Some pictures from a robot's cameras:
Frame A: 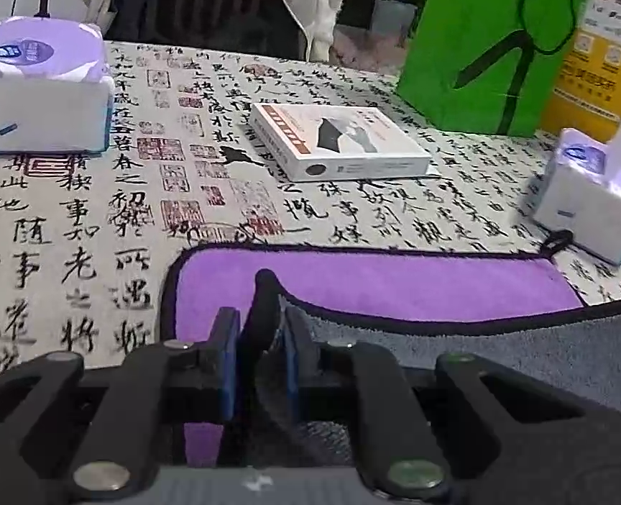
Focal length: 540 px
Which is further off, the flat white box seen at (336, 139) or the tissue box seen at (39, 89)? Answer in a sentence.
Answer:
In this photo, of the flat white box seen at (336, 139) and the tissue box seen at (39, 89), the more distant one is the flat white box.
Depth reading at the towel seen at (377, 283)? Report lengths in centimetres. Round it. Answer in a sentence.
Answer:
In camera coordinates, the towel seen at (377, 283) has a depth of 32 centimeters.
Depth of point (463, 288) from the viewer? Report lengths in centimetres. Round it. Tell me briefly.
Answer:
The distance from the camera to point (463, 288) is 33 centimeters.
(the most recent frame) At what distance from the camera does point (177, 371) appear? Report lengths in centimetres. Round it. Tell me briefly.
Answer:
The camera is separated from point (177, 371) by 9 centimeters.
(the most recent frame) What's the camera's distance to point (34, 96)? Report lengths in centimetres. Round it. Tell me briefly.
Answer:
Point (34, 96) has a depth from the camera of 30 centimeters.
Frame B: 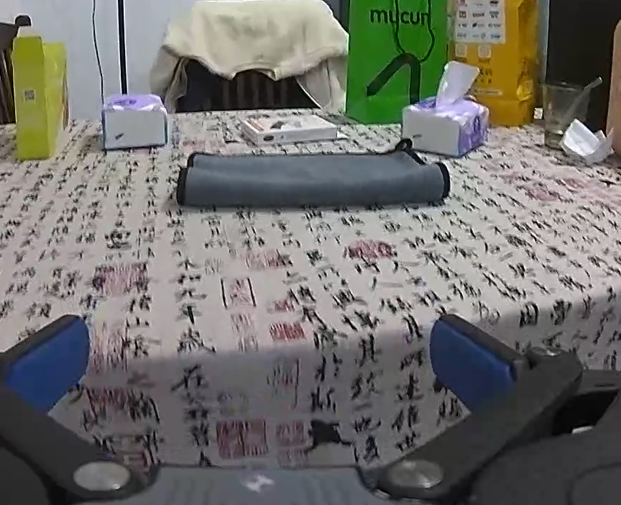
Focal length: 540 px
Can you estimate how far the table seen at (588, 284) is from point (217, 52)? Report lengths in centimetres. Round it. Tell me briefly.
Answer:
Point (217, 52) and the table seen at (588, 284) are 148 centimeters apart.
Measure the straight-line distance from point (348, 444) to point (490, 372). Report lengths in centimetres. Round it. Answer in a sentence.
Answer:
In the real scene, point (348, 444) and point (490, 372) are separated by 29 centimeters, point to point.
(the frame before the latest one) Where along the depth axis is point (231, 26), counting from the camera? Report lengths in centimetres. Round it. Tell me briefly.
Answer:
Point (231, 26) has a depth from the camera of 123 centimeters.
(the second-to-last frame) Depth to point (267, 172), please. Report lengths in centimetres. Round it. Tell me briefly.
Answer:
The scene depth at point (267, 172) is 40 centimeters.
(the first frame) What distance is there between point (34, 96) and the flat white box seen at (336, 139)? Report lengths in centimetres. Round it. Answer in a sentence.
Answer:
The Euclidean distance from point (34, 96) to the flat white box seen at (336, 139) measures 23 centimeters.
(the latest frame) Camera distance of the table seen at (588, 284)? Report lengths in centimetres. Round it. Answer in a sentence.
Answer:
From the lens, the table seen at (588, 284) is about 41 centimeters away.
